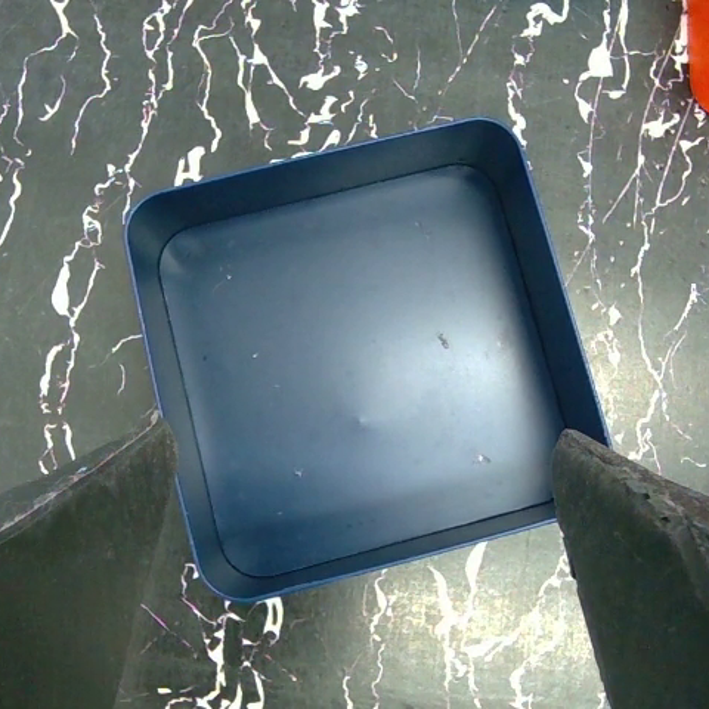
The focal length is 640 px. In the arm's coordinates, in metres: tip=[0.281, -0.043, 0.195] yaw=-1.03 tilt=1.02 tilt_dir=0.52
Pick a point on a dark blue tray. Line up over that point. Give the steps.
Dark blue tray: at (372, 383)
Where the gripper would land: (350, 444)
Error right in the picture ≈ 0.012 m
Error up in the picture ≈ 0.031 m
Picture right, in the arm's axes = (cos(yaw), sin(yaw)) = (cos(-1.03), sin(-1.03)) = (0.515, -0.857)
Picture up, in the arm's axes = (-sin(yaw), cos(yaw)) = (0.857, 0.515)
Move = error right × picture right + error up × picture up = 0.012 × (0.515, -0.857) + 0.031 × (0.857, 0.515) = (0.033, 0.006) m
Target = tip + move = (0.281, -0.043) + (0.033, 0.006) = (0.314, -0.037) m
Distance to move = √(0.033² + 0.006²) = 0.034 m
Lined up before the move (within 0.02 m)? 0.034 ≥ 0.02, so no
